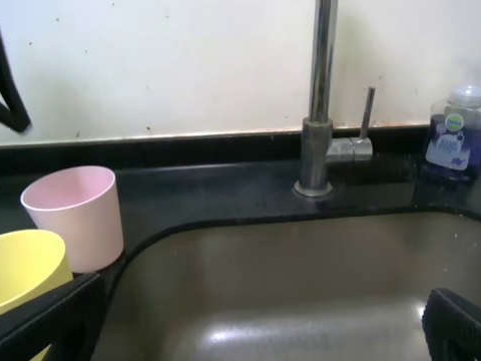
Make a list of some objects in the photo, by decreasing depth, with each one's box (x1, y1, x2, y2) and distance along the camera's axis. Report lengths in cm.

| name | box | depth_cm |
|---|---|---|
| metal faucet | [295, 0, 375, 198] | 41.0 |
| pink cup | [21, 165, 123, 273] | 27.4 |

